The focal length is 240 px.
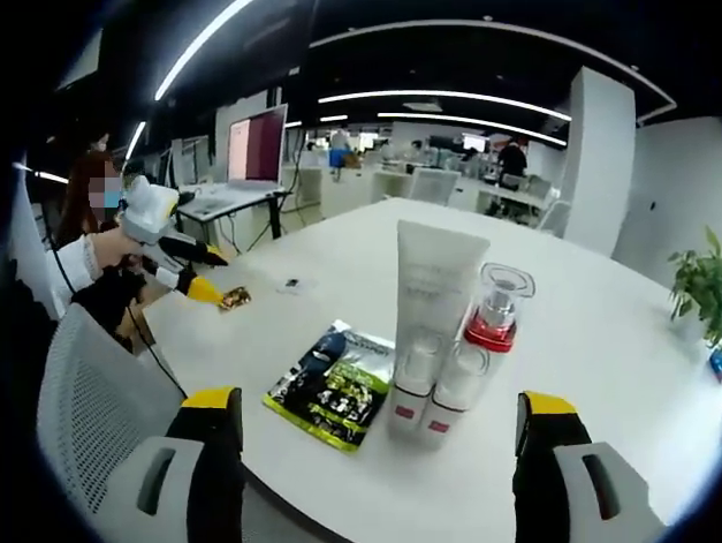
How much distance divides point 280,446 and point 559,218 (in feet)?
7.173

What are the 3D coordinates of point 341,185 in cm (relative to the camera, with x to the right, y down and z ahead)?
(-24.4, -104.5, 281.7)

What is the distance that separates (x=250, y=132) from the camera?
2.064 ft

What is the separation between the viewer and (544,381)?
231mm

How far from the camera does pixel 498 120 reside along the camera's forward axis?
3754 mm

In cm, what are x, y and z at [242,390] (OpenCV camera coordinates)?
(-14.1, 13.6, 23.6)

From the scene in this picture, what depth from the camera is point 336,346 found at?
304 mm

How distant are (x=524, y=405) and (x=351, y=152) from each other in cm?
316.5

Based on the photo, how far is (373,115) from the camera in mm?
4566

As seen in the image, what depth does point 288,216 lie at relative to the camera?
11.415ft

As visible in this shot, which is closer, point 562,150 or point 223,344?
point 223,344

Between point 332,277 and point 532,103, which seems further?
point 532,103

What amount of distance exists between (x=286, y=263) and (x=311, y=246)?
10.8cm

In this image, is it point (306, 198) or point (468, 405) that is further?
point (306, 198)

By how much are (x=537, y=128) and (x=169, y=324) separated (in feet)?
19.197

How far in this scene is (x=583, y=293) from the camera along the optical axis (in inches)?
16.67

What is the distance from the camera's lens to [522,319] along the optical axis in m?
0.350
